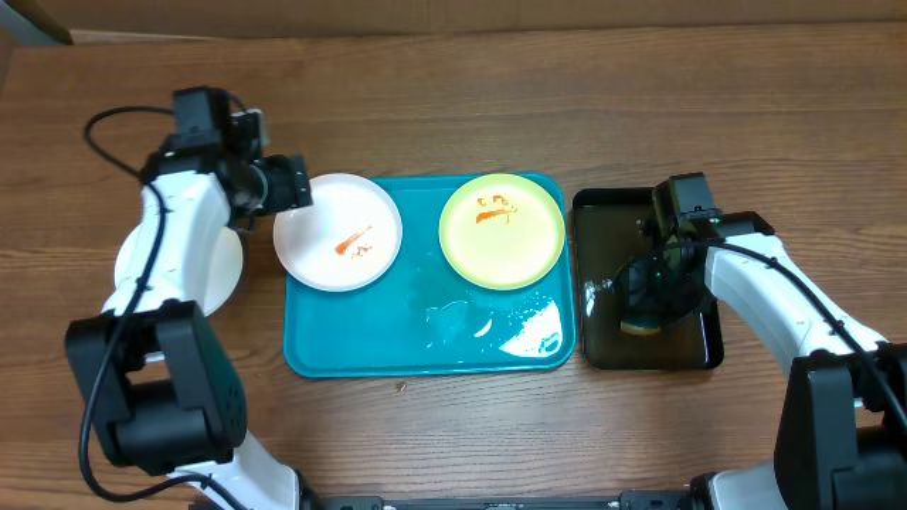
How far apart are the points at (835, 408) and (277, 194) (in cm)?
61.9
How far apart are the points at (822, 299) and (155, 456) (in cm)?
52.5
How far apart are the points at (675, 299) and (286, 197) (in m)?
0.48
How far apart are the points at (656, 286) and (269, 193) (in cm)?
47.9
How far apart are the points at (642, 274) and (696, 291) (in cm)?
9.3
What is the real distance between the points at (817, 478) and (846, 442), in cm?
3.1
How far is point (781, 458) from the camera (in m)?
0.48
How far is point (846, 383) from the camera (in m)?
0.43
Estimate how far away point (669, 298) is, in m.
0.76
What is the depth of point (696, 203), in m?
0.70
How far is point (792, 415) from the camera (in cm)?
46.0
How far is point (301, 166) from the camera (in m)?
0.81
